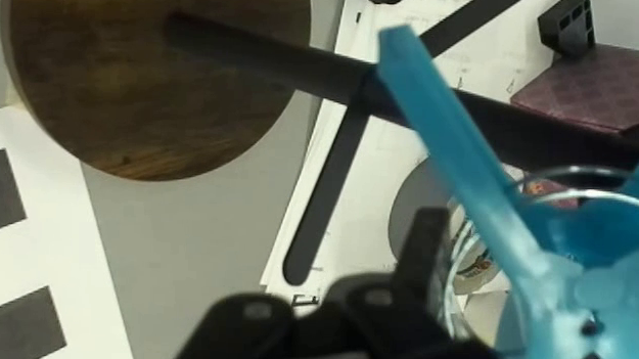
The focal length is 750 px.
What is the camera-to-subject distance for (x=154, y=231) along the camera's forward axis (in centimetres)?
45.3

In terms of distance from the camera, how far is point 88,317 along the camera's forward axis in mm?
445

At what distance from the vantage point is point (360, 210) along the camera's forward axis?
1.787 ft

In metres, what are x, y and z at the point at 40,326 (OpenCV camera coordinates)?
(-0.147, 0.078, 0.430)

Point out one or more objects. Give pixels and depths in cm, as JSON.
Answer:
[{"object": "peg", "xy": [633, 302], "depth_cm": 14.3}]

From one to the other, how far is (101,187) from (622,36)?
1.645 feet

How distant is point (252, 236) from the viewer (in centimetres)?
49.5

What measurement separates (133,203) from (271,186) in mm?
90

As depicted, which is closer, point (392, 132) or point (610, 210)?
point (610, 210)

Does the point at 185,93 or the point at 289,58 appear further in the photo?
the point at 185,93

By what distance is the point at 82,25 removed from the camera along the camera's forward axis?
1.244ft

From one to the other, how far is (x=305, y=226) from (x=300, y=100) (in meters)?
0.236

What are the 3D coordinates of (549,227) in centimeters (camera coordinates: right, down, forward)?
(4.7, 1.0, 14.8)

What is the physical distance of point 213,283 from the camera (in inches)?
19.20

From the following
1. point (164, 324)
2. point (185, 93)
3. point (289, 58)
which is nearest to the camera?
point (289, 58)

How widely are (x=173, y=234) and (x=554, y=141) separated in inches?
11.40

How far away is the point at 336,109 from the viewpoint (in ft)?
1.660

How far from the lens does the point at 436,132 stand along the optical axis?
0.492ft
